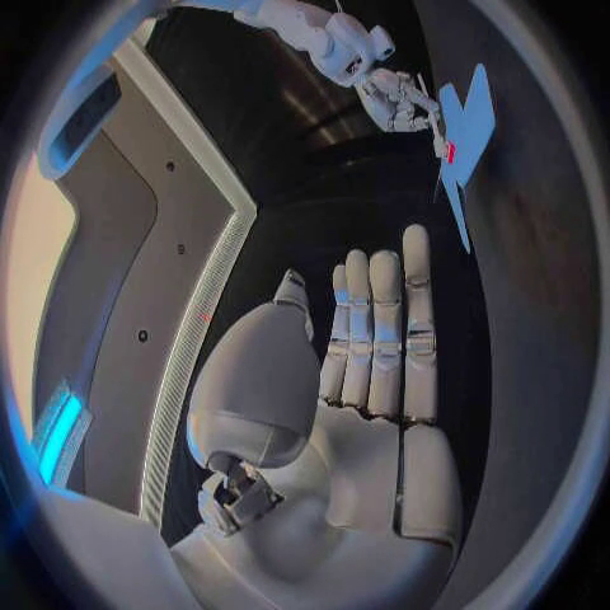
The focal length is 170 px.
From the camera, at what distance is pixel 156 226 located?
0.952m
